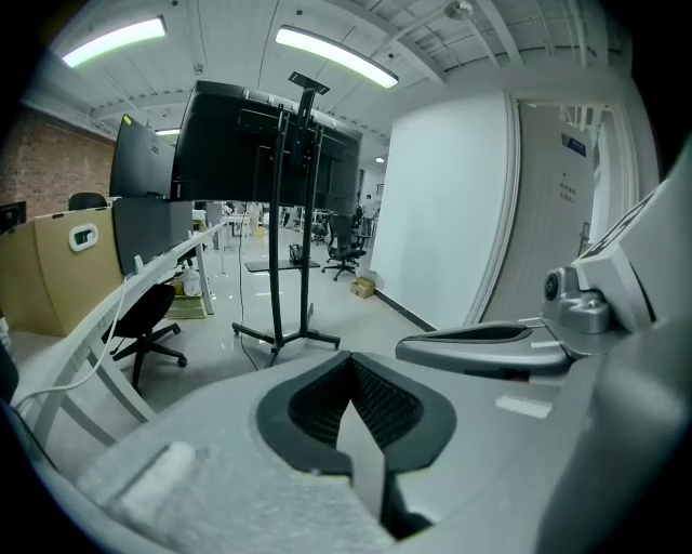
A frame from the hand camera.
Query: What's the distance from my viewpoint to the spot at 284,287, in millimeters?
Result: Roughly 2079 millimeters
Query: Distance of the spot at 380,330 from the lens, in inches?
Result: Roughly 58.8 inches
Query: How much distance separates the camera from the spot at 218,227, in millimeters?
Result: Roughly 1638 millimeters
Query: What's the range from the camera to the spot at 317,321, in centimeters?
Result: Roughly 146.8 centimeters
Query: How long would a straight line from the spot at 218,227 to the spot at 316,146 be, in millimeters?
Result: Roughly 1643 millimeters
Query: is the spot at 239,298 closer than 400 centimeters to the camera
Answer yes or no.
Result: Yes
